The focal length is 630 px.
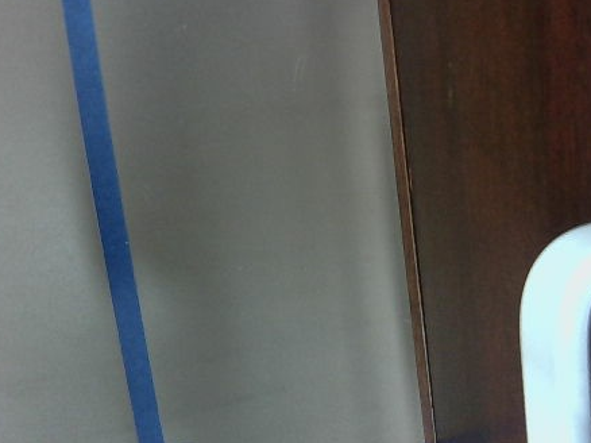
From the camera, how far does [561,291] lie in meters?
0.124

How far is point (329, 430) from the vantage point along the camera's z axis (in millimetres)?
284

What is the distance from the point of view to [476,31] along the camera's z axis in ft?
0.650

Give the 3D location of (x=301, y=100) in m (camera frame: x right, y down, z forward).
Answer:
(0.003, -0.051, 0.265)

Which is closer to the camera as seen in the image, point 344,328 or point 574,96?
point 574,96

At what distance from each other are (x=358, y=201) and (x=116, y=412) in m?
0.134

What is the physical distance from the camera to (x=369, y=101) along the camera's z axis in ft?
0.894

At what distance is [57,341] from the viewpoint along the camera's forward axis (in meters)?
0.250

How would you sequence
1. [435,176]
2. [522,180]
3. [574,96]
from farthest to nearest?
[435,176] → [522,180] → [574,96]

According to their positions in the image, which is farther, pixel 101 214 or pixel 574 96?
pixel 101 214

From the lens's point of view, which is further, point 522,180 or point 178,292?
point 178,292

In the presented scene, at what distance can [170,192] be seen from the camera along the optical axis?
255 mm

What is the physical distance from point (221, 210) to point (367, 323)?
0.084 meters

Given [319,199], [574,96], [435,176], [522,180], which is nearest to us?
[574,96]

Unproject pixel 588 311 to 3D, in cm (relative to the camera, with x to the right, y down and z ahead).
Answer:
(6.0, 1.8, 12.5)

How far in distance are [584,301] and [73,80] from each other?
19.8 centimetres

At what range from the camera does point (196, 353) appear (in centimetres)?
26.5

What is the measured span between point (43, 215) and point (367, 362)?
0.151 meters

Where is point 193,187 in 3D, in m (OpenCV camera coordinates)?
(-0.041, -0.014, 0.257)

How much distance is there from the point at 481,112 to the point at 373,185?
81 millimetres

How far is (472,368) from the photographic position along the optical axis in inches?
9.35

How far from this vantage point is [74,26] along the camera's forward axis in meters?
0.240
